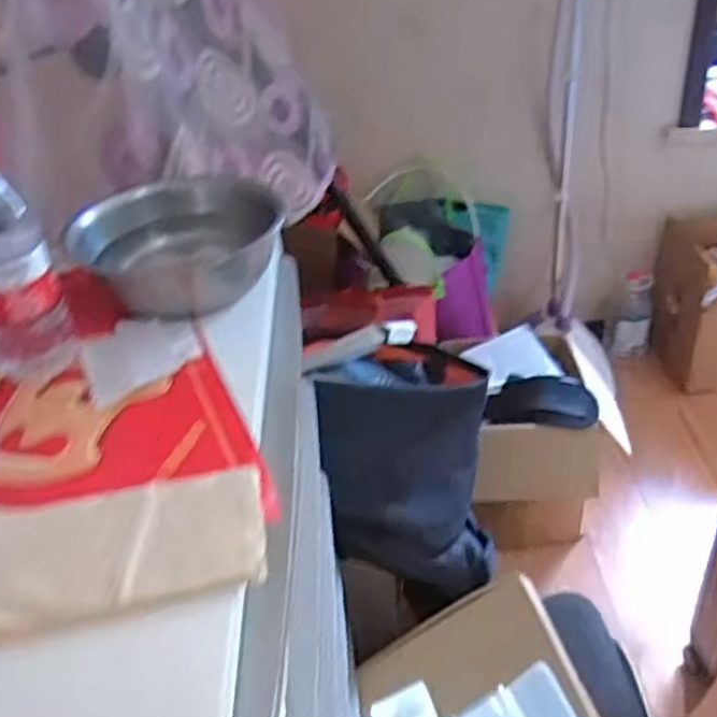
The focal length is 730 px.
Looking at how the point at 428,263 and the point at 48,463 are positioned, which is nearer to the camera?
the point at 48,463

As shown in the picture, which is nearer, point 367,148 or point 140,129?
point 140,129

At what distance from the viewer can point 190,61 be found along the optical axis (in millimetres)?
848

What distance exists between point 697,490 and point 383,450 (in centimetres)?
104.5

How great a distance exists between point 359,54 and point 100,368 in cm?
132.6

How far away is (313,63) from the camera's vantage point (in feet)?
5.561

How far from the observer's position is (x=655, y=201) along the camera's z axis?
1821mm

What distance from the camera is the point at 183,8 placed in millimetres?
827

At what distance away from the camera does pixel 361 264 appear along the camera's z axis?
1641 millimetres

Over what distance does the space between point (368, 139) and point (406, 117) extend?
4.46 inches

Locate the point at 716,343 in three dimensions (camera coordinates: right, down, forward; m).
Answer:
(0.932, -0.042, 1.834)

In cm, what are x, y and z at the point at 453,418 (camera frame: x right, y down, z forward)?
(15.5, 9.2, 117.8)

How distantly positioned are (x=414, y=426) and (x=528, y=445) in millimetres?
363

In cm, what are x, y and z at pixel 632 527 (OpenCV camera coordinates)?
(63.3, 38.1, 168.1)

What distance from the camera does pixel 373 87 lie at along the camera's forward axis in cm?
176.5

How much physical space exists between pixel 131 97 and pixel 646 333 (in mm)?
1671

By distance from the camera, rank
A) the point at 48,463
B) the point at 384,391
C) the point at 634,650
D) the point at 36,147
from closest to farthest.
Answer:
the point at 48,463 → the point at 36,147 → the point at 384,391 → the point at 634,650

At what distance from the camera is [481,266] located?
5.921 ft

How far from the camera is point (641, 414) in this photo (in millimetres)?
1896

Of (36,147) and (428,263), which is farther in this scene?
(428,263)

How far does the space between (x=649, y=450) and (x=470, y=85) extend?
102.5 centimetres

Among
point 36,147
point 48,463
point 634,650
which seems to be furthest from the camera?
point 634,650

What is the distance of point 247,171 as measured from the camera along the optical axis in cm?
99.2
